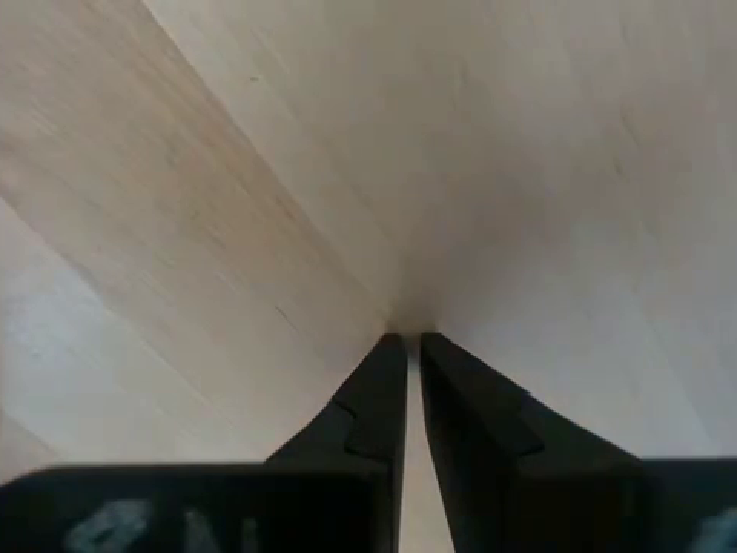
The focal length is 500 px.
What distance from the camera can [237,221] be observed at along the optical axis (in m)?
0.10

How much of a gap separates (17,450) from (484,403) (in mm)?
122

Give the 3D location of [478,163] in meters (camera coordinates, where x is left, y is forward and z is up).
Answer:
(-0.020, 0.092, 0.021)

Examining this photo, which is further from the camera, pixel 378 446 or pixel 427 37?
pixel 427 37

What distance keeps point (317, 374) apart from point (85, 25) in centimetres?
8.0

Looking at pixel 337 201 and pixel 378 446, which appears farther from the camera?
pixel 337 201

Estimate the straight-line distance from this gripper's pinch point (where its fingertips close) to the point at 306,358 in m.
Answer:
0.03

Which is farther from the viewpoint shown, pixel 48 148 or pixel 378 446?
pixel 48 148

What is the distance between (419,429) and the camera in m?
0.12

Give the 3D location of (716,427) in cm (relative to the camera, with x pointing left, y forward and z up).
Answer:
(-8.4, 11.8, -3.6)

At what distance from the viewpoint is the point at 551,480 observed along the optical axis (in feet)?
0.17

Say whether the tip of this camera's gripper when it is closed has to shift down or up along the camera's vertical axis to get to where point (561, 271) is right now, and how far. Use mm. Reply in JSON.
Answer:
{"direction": "up", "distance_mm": 20}

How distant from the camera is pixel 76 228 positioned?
10.0 cm

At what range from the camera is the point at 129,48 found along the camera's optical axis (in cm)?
8.5

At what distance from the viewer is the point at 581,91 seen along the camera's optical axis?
3.39 inches

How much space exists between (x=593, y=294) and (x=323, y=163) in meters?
0.06

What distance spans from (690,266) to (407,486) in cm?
8.4

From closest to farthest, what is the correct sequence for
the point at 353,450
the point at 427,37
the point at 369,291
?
the point at 353,450, the point at 427,37, the point at 369,291

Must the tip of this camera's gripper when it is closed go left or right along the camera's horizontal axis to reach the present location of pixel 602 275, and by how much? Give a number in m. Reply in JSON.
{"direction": "right", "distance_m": 0.037}

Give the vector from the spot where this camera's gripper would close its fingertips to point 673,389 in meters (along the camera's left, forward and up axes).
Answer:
(-0.059, 0.004, -0.007)

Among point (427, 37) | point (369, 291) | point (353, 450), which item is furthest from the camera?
point (369, 291)

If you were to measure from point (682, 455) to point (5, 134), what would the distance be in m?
0.17

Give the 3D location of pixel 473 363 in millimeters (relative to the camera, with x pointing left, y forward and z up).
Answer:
(-19, 90, -16)

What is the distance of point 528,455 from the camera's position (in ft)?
0.20

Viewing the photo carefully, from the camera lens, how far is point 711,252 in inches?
3.87

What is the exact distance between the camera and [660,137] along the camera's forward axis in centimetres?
8.9

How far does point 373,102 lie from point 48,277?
0.254 ft
